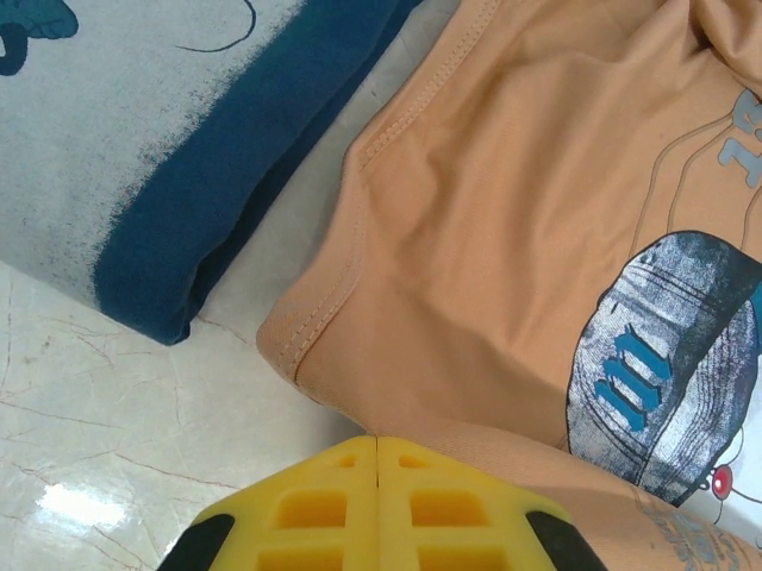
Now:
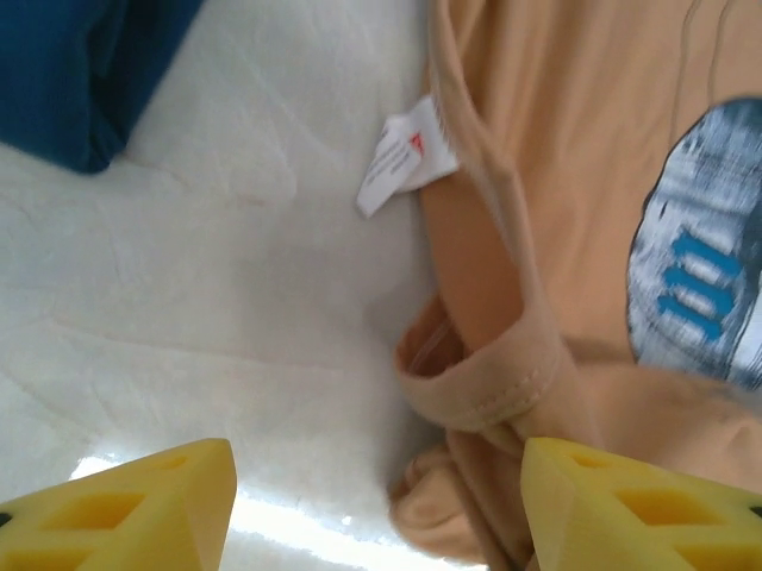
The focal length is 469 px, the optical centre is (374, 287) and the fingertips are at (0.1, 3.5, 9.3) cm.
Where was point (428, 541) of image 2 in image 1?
out of view
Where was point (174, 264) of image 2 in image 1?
[227, 410]
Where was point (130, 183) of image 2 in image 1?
[199, 340]
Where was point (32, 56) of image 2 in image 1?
[159, 277]
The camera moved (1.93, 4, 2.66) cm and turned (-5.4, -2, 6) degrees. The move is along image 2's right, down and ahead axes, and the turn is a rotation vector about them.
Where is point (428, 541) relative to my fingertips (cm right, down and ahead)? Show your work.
Match in image 1: out of view, so can't triangulate
Depth by eye ≈ 15.0 cm
Right of the camera = (x - centre x) * depth / focal length = (428 - 374) * 15.0 / 469 = 1.7 cm
Down from the camera = (y - centre y) * depth / focal length = (541 - 287) * 15.0 / 469 = 8.1 cm
From the fingertips = (right, down, depth) - fingertips = (1.7, 8.1, 15.0) - (0.1, 3.5, 9.3) = (1.6, 4.6, 5.7) cm
Would closing now pinch that exact spot? no
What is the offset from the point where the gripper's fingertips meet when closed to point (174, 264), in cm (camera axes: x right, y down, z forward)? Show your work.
Match in image 1: (227, 410)
Lens distortion: small
Corrected for the turn = (227, 410) rotated by (5.4, 2, -6) degrees = (259, 376)
Shift in y = 376 - 264 = 112 px
Pixels from centre = 376 - 287 = 89 px
Depth = (focal length * move down - pixels from centre * move ahead) / shift = (469 * 4 - 89 * 2.66) / 112 = (1876 - 236.74) / 112 = 1639.26 / 112 = 14.6 cm
Right of the camera = (x - centre x) * depth / focal length = (174 - 374) * 14.6 / 469 = -6.2 cm
Down from the camera = (y - centre y) * depth / focal length = (264 - 287) * 14.6 / 469 = -0.7 cm
From the fingertips = (right, down, depth) - fingertips = (-6.2, -0.7, 14.6) - (0.1, 3.5, 9.3) = (-6.3, -4.2, 5.3) cm
Would closing now pinch that exact spot? no
